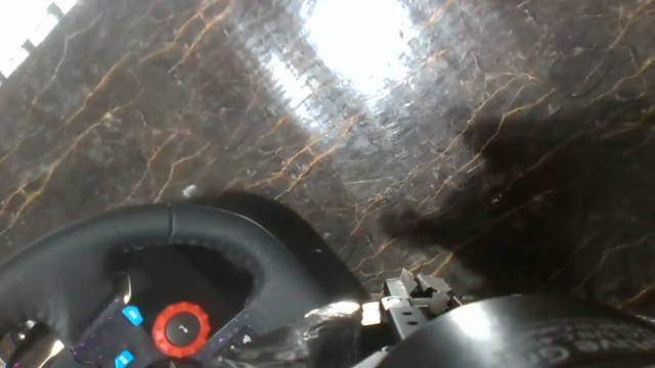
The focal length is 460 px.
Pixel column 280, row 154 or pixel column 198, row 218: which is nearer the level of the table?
Pixel column 280, row 154
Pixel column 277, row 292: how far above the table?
9.9 cm
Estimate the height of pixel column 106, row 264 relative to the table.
15.2 cm
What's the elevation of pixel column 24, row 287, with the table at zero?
18.5 cm
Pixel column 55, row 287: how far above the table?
17.5 cm
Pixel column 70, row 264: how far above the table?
16.6 cm
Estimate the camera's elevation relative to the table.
40.4 cm
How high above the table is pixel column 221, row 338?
12.5 cm
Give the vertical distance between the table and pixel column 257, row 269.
9.6 cm
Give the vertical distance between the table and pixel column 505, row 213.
0.0 cm
